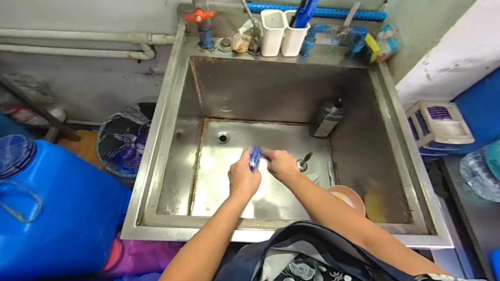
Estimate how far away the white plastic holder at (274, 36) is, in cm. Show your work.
Opposite edges: (274, 9), (274, 56)
Real size: about 15.3 cm
Size in pixels = 56 - 9 = 47 px
Focal length: about 220 px
Distance = focal length * real size / size in pixels = 220 * 15.3 / 47 = 71.6 cm
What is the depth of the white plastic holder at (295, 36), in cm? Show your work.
Opposite edges: (295, 10), (291, 57)
Real size: about 15.5 cm
Size in pixels = sqrt((295 - 291)^2 + (57 - 10)^2) = 47 px
Distance = focal length * real size / size in pixels = 220 * 15.5 / 47 = 72.6 cm
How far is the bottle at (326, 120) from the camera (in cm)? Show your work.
Opposite edges: (340, 97), (317, 137)
Real size: about 20.1 cm
Size in pixels = sqrt((340 - 317)^2 + (137 - 97)^2) = 46 px
Distance = focal length * real size / size in pixels = 220 * 20.1 / 46 = 96.1 cm
